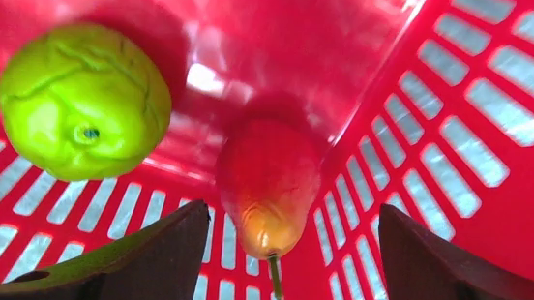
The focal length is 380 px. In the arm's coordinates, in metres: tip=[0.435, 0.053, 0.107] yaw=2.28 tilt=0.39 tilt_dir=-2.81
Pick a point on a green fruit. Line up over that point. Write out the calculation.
Green fruit: at (87, 105)
Spot straight below the gripper: (283, 154)
Error right in the image ~ -0.079 m
Error up in the image ~ 0.036 m
Image right, in the arm's axes = (cos(yaw), sin(yaw)) = (cos(2.28), sin(2.28)) = (-0.651, 0.759)
Image up, in the arm's axes = (-sin(yaw), cos(yaw)) = (-0.759, -0.651)
Move = error right * image right + error up * image up = -0.079 * (-0.651, 0.759) + 0.036 * (-0.759, -0.651) = (0.024, -0.083) m
New position = tip + move = (0.435, 0.053) + (0.024, -0.083) = (0.459, -0.030) m
Distance to move = sqrt(0.024**2 + (-0.083)**2) = 0.086 m
Lined up to begin with (within 0.02 m)? 0.086 >= 0.02, so no
